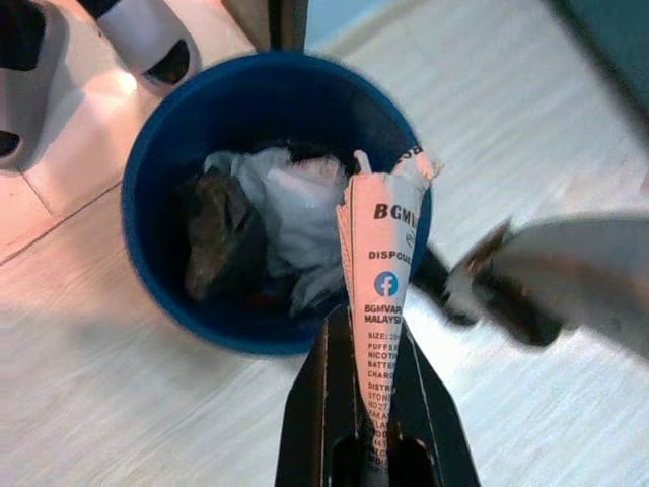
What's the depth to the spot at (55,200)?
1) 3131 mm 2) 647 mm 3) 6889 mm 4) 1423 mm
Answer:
2
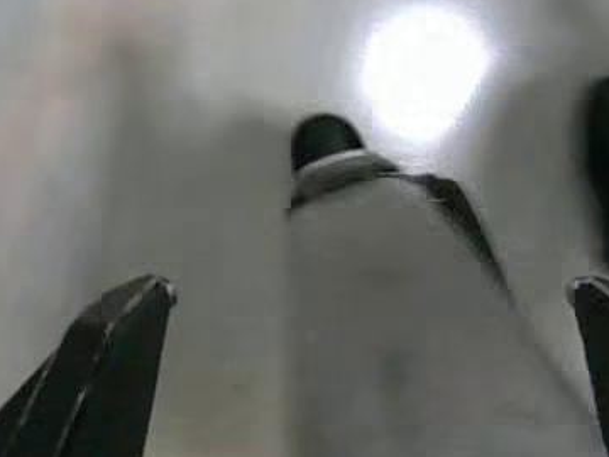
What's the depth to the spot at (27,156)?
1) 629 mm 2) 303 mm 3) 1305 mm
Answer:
1
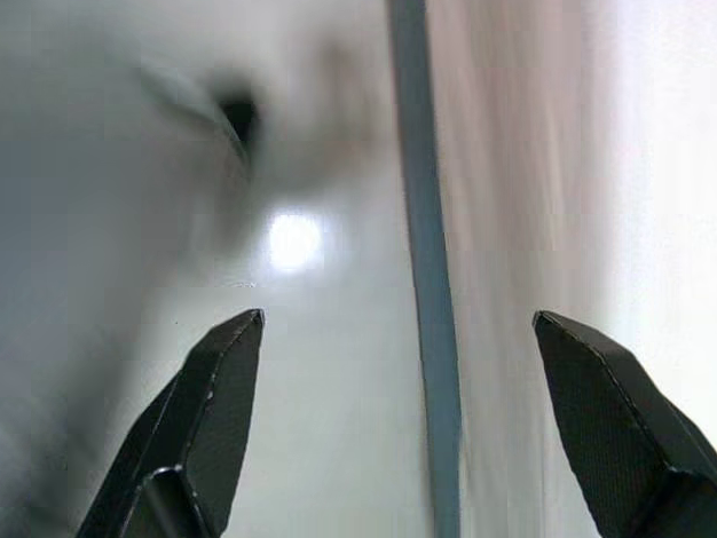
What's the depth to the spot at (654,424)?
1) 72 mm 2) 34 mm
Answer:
1
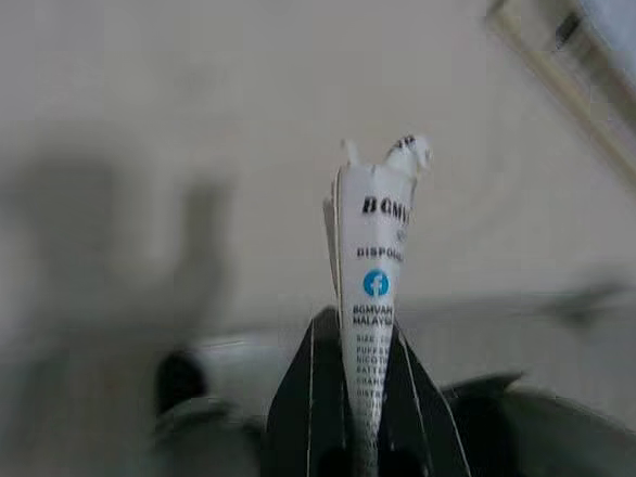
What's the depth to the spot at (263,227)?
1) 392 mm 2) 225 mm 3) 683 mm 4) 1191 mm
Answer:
2
